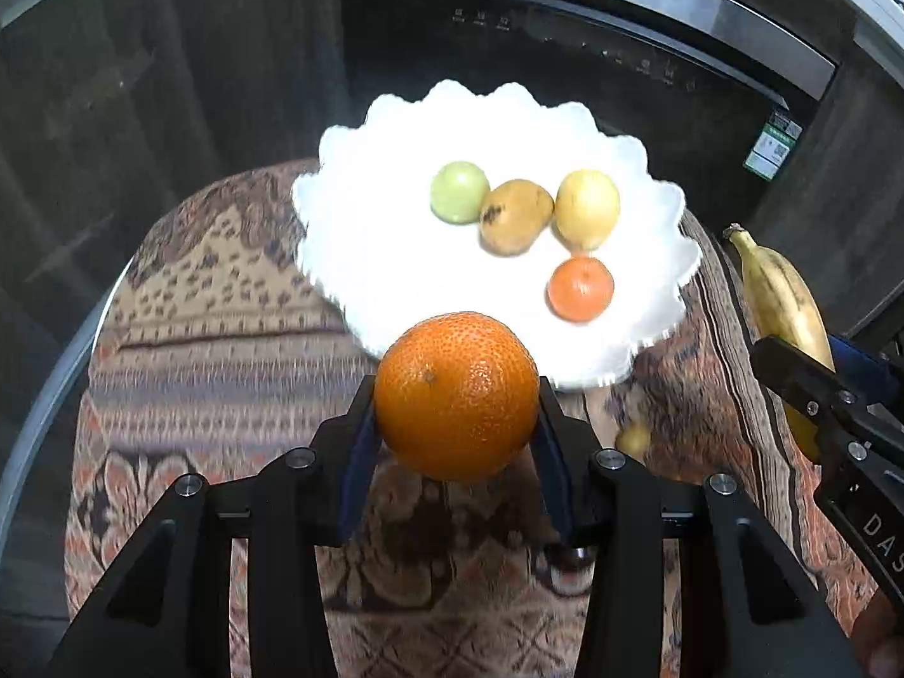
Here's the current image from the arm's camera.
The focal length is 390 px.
**After a horizontal flip (left swapped with right), which half of the image would the part of the patterned cloth at (218, 313) be in, right or left?
(1) left
(2) right**
2

**To centre the patterned cloth at (218, 313) in the photo, should the camera be panned left or right?
(1) left
(2) right**
1

